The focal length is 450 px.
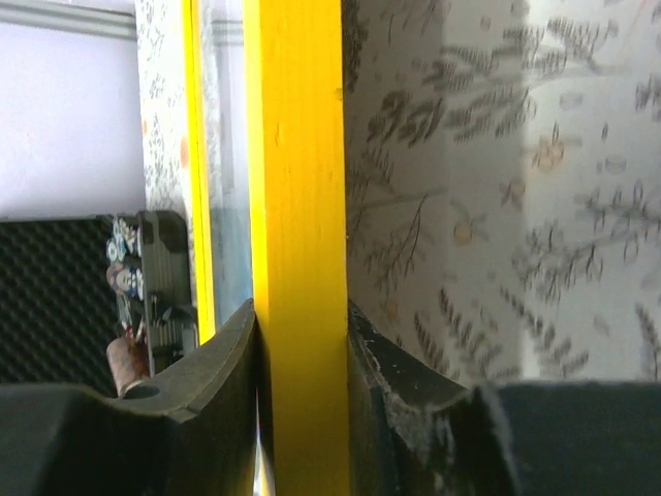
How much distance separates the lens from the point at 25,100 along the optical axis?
0.643 meters

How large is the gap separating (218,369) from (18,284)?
684 mm

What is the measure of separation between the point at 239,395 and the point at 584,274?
0.110m

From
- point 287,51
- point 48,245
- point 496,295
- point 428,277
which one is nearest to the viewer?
point 287,51

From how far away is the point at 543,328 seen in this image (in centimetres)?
15.0

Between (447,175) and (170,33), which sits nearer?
(447,175)

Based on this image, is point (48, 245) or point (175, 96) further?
point (48, 245)

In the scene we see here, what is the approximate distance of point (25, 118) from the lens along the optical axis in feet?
2.116

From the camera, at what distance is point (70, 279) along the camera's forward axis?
63.7 centimetres

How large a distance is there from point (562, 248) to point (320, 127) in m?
0.088

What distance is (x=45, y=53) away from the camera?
2.137ft

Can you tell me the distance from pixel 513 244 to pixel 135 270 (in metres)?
0.492

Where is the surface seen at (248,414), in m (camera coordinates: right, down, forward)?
(-0.018, 0.036, 0.094)

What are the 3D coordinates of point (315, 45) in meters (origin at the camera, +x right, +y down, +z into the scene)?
(-0.004, -0.047, 0.104)

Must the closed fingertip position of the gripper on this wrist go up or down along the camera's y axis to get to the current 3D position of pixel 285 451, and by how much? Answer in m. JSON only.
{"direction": "down", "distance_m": 0.030}

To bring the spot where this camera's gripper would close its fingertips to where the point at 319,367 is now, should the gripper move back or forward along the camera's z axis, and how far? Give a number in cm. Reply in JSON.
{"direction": "back", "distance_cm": 3.9}

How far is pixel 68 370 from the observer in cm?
64.5

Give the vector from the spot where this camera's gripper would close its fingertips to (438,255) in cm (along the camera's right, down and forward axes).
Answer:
(5.4, -1.7, 3.7)

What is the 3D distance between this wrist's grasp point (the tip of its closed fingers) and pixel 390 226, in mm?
77

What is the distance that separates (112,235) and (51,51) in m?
0.299

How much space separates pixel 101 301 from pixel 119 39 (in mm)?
422

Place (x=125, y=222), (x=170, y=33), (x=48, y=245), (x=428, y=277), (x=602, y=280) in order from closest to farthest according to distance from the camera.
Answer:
(x=602, y=280), (x=428, y=277), (x=170, y=33), (x=125, y=222), (x=48, y=245)

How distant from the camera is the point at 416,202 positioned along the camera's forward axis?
194 mm

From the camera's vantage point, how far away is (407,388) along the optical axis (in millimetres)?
76

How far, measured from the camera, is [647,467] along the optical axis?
31 mm

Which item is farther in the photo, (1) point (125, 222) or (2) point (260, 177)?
(1) point (125, 222)

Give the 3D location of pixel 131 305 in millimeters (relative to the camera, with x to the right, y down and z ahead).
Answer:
(-257, 74, 561)
